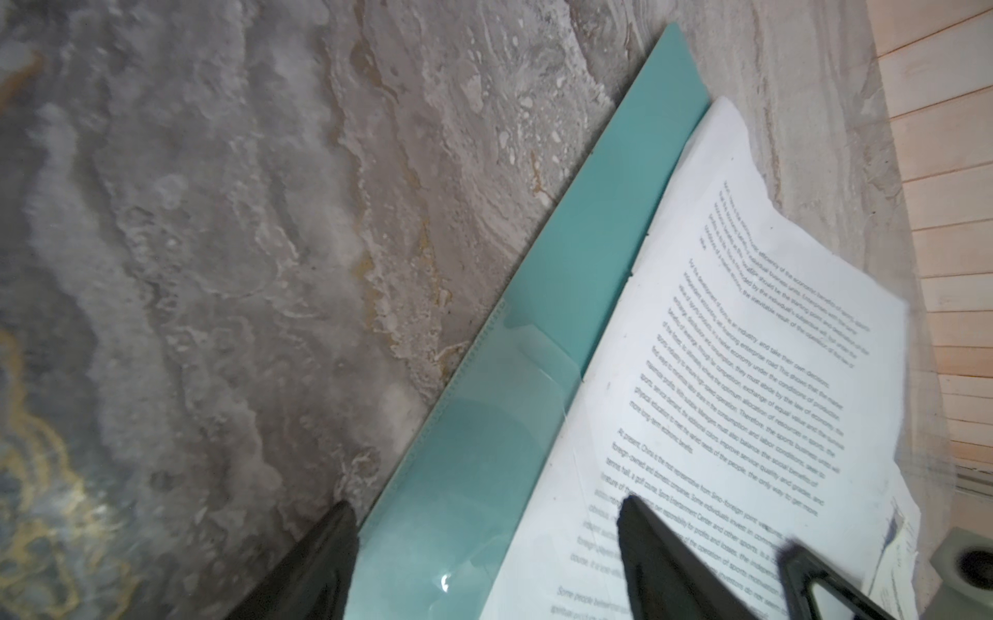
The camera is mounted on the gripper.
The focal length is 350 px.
Prompt: After turning this image a quarter turn counterclockwise, is the page at (x=736, y=412) above or below the folder at (x=436, y=535)?
Response: above

Prompt: Suppose the photo fades out column by column, beginning on the right. Is the page at (x=736, y=412) gone before the middle of the picture?
Response: yes

Prompt: If the lens is focused on the folder at (x=436, y=535), should I tell the photographer to turn the focus farther or nearer to sharpen the page at (x=736, y=412)?
Response: farther

